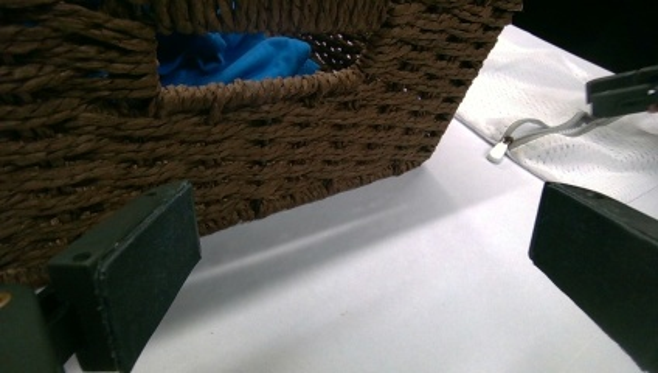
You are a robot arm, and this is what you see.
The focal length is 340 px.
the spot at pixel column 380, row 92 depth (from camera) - 16.3 cm
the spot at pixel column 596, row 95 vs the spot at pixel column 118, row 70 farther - the spot at pixel column 596, row 95
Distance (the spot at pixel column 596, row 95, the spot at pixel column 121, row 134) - 39.4 cm
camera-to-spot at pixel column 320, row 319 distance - 14.5 cm
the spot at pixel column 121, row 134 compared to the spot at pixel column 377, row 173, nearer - the spot at pixel column 121, row 134
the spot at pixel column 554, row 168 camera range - 26.8 cm
